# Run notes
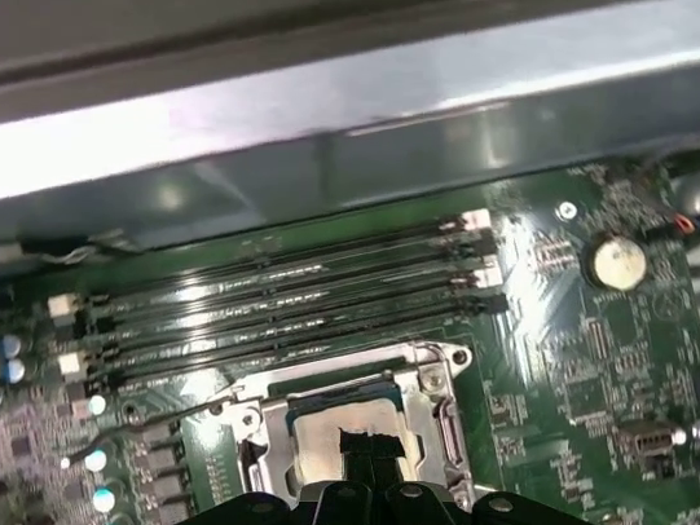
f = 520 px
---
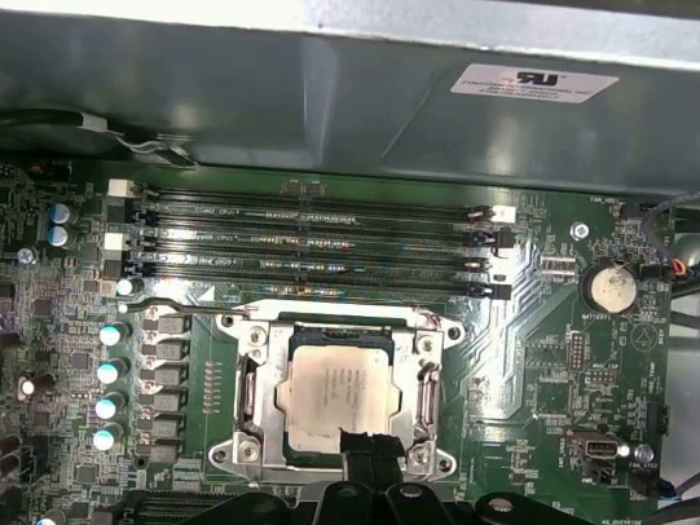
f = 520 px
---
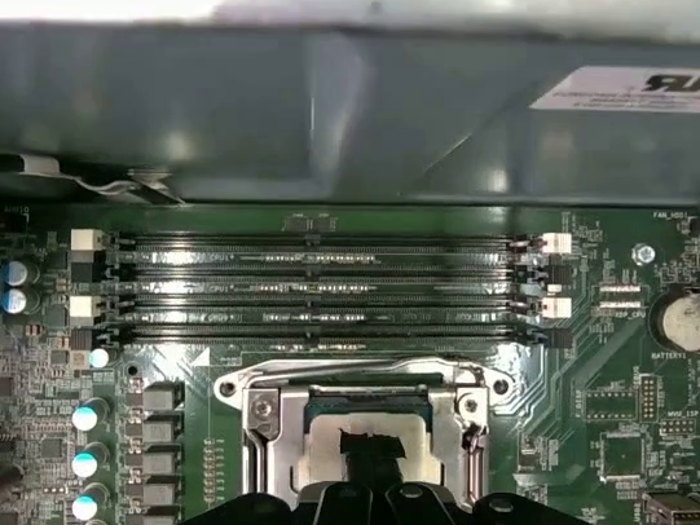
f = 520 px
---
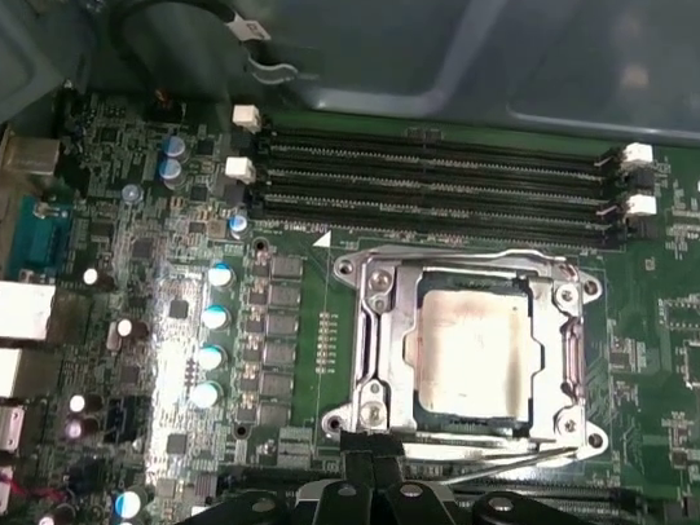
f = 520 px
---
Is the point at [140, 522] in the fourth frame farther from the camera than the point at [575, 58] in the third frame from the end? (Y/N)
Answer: Y.
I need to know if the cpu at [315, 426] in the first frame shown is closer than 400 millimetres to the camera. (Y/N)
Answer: Y.
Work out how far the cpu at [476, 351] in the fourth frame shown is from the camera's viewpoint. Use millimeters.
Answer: Roughly 184 millimetres.
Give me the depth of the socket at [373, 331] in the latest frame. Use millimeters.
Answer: Roughly 185 millimetres.
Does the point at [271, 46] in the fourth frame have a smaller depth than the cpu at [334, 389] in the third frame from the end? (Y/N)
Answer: Y.
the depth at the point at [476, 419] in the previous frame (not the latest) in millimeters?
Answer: Roughly 177 millimetres.
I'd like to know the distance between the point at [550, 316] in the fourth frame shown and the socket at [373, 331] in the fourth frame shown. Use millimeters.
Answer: Roughly 66 millimetres.
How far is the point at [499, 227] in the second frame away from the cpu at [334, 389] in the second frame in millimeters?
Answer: Roughly 94 millimetres.
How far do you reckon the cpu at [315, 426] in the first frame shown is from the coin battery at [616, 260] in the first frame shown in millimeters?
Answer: Roughly 130 millimetres.
